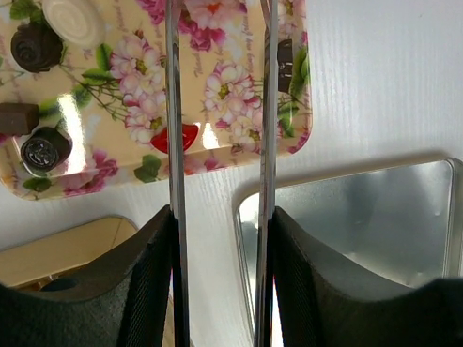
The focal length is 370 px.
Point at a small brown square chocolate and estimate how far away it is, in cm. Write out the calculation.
Position in the image: (13, 119)
Edges: (12, 103), (12, 135)
Size in the image = 135 - 103 = 32 px
Real size ~ 2.0 cm
Depth = focal length * real size / size in the image = 370 * 2.0 / 32 = 23.1 cm
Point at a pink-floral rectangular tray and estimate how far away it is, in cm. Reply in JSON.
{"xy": [102, 96], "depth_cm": 24.1}
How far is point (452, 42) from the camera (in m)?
0.256
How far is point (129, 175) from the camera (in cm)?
25.5
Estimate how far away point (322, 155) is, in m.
0.276
